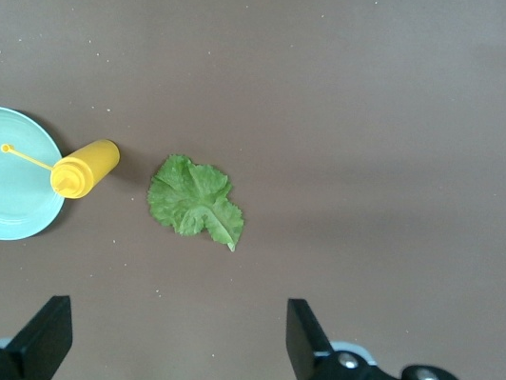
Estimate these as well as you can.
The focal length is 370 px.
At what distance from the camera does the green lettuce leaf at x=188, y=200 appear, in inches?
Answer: Approximately 21.6 in.
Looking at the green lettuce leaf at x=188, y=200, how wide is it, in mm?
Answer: Approximately 146 mm.
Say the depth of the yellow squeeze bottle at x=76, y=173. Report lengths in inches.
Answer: Approximately 15.6 in.
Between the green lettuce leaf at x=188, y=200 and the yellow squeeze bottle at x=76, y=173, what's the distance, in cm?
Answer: Approximately 19.4 cm.
